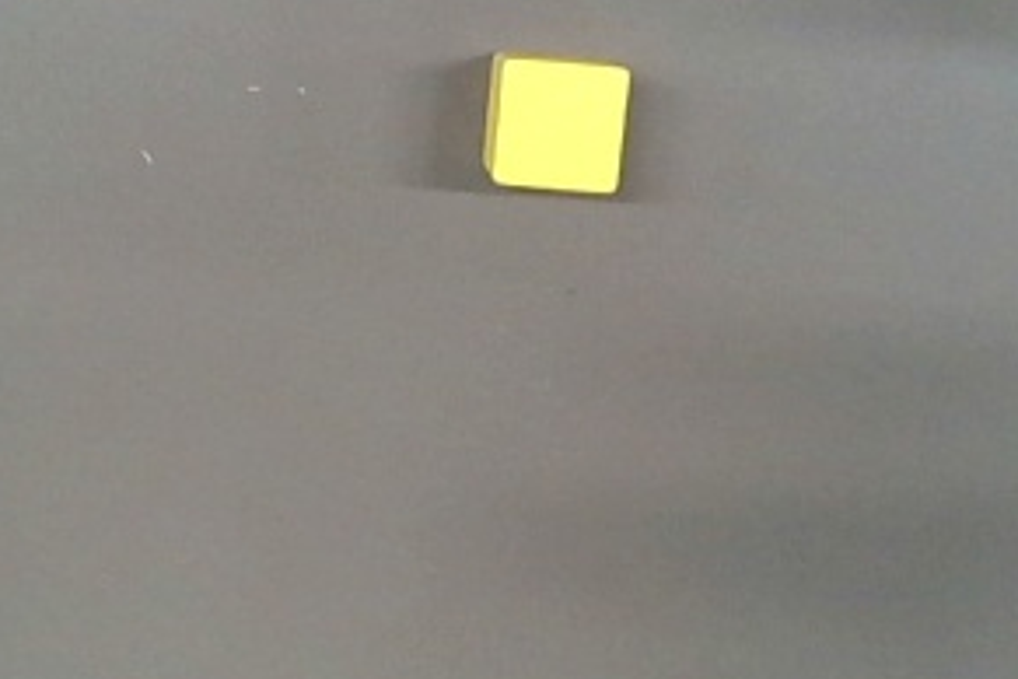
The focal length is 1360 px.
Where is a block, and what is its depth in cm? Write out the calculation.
Location: (550, 110)
Endpoints: (486, 117), (626, 132)
Span in pixels = √((626 − 486)² + (132 − 117)²) = 141 px
Real span ≈ 5.5 cm
Depth = focal length × real span ÷ span in pixels = 1360 × 5.5 ÷ 141 = 53.0 cm
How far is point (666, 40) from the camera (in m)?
0.573
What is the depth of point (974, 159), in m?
0.584
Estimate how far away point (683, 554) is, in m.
0.626
